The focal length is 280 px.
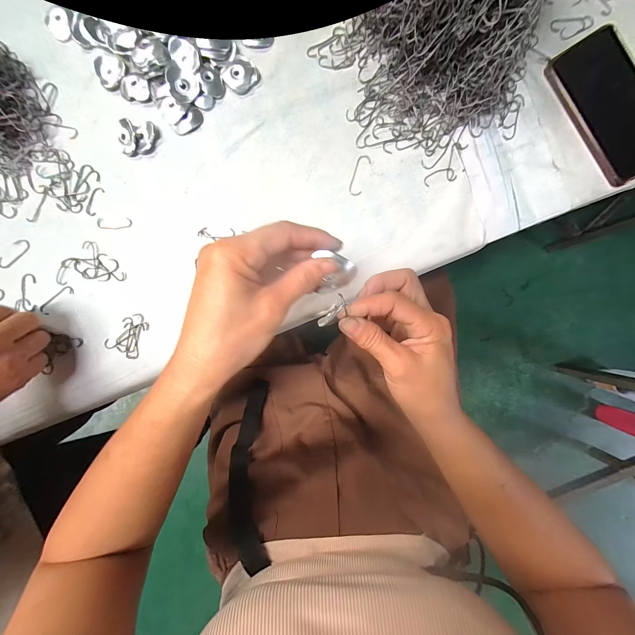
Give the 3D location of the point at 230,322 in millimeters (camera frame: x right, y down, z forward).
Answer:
(-49, 3, 159)

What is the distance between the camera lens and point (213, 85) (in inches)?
12.69

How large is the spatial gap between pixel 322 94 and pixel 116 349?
14.99 inches

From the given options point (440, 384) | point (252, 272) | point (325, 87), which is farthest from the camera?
point (325, 87)

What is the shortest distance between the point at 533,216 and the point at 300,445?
1.316 ft

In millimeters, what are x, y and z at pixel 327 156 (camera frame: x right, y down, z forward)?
(11, -190, 332)

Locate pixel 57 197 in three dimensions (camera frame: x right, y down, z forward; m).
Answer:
(-0.297, -0.138, 0.323)

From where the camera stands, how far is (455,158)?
0.332 m

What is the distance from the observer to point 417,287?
21.9cm

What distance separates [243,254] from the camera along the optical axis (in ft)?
0.527

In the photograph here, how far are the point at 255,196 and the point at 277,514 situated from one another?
35.5 centimetres

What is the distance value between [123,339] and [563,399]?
59.48 inches

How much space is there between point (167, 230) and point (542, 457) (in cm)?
153.8

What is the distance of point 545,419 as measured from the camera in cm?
117.6

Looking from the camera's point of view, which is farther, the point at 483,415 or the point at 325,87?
the point at 483,415

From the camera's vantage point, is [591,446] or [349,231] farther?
[591,446]

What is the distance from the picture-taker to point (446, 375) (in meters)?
0.198

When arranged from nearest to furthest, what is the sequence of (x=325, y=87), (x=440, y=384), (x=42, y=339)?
(x=440, y=384) → (x=42, y=339) → (x=325, y=87)

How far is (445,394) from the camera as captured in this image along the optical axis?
0.198 metres

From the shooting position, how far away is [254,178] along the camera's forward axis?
0.327 m

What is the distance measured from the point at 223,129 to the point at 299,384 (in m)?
0.342

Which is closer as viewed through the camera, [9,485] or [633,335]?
[9,485]

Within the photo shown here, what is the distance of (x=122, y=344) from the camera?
330 millimetres
